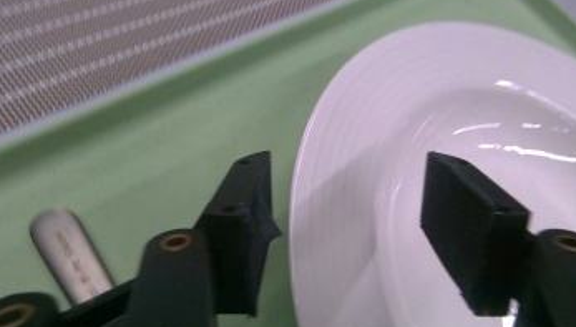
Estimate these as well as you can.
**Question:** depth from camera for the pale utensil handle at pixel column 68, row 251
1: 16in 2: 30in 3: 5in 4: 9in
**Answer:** 3

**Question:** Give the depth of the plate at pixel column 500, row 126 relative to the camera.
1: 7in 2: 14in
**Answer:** 1

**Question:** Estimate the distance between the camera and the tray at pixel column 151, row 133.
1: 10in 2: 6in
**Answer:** 2

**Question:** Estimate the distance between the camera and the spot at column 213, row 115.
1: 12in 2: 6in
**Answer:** 2

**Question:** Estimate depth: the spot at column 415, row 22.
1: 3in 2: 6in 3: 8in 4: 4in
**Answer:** 3

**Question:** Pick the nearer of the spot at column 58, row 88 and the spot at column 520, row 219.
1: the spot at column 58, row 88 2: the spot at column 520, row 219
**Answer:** 2

